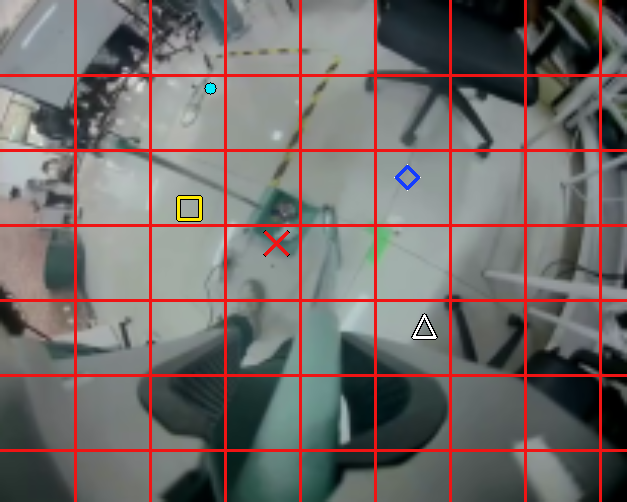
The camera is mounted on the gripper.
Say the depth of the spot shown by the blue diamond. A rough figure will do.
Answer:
0.72m.
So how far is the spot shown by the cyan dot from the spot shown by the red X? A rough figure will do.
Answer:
1.40m.
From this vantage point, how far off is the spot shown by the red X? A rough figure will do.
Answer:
0.81m.
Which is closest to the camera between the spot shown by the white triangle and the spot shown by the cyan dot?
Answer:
The spot shown by the white triangle.
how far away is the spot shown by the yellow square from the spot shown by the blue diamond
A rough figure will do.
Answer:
1.21m.
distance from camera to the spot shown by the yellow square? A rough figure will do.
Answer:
0.97m.
